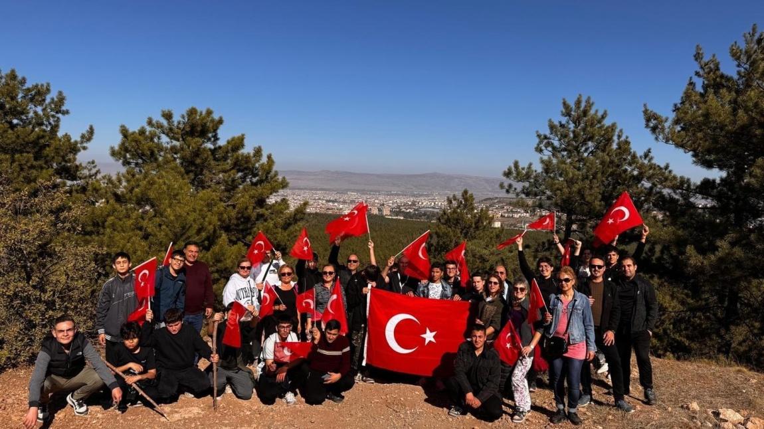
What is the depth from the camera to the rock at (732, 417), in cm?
598.0
